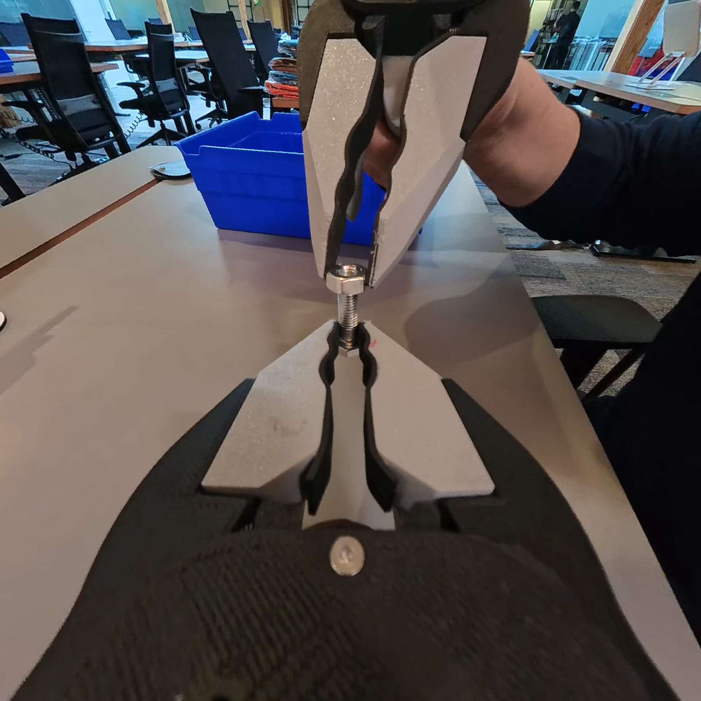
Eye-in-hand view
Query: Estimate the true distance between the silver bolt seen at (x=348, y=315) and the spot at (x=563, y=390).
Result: 7.9 in.
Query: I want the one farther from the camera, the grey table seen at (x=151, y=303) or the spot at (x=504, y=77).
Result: The grey table seen at (x=151, y=303).
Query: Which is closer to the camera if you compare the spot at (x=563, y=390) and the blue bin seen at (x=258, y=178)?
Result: The spot at (x=563, y=390).
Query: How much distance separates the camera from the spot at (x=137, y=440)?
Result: 7.9 in.
